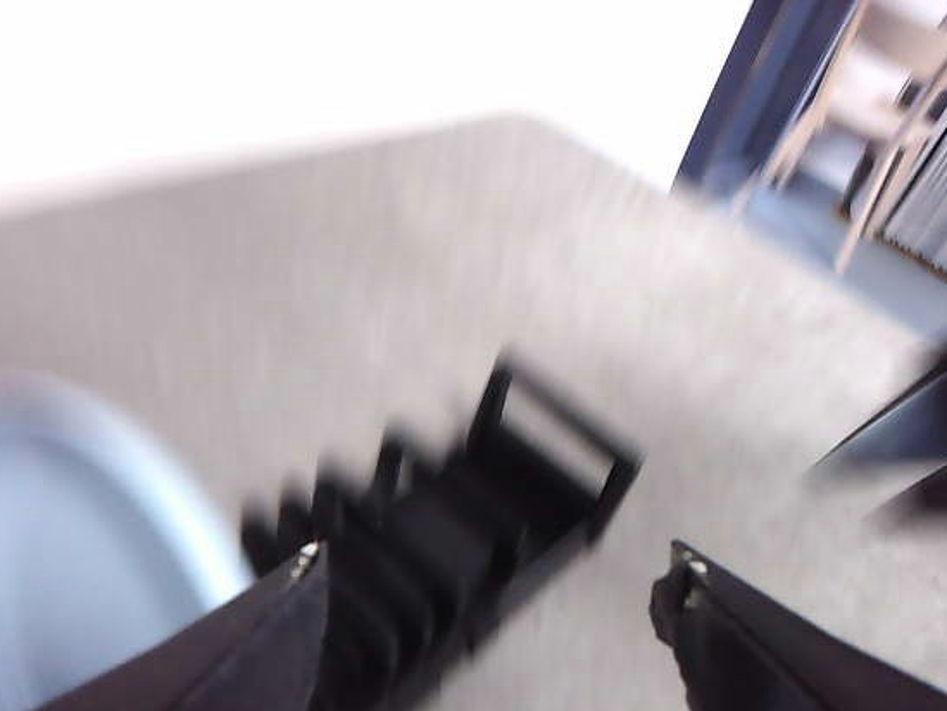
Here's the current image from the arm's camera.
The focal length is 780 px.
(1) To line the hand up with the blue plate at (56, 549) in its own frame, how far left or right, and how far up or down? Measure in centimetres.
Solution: Left by 17.2 cm, then down by 8.5 cm
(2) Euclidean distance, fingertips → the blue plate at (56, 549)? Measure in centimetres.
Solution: Approximately 25.1 cm
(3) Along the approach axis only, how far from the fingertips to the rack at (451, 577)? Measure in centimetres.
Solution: Approximately 24.2 cm
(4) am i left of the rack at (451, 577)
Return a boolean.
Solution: False
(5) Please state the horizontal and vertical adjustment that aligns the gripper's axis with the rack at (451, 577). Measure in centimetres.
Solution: Left by 2.5 cm, then down by 15.0 cm
